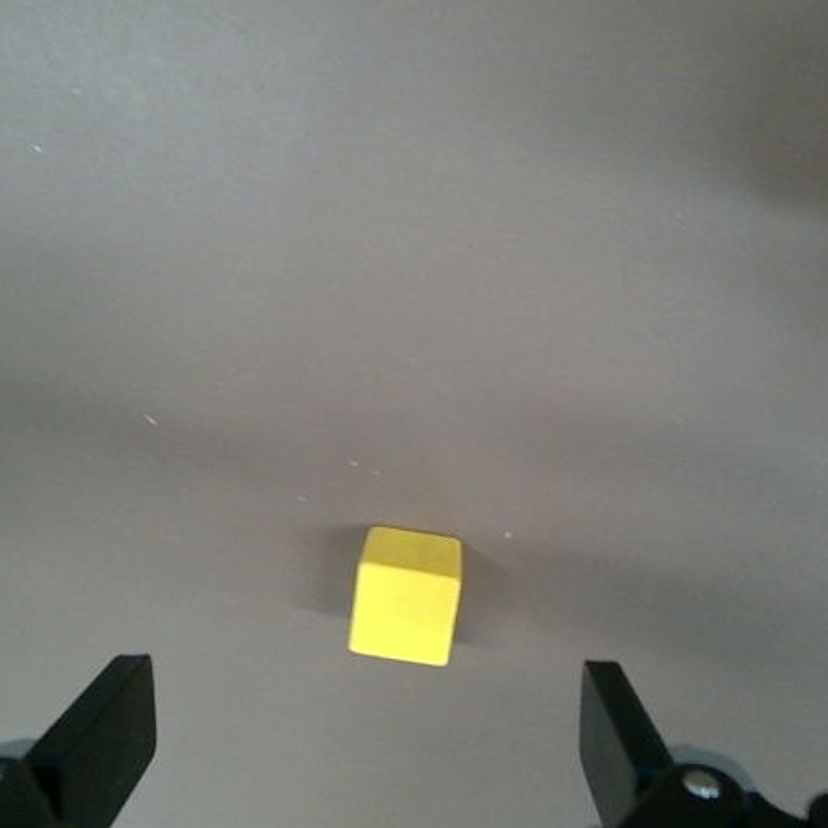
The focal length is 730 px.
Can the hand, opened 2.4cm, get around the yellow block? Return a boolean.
false
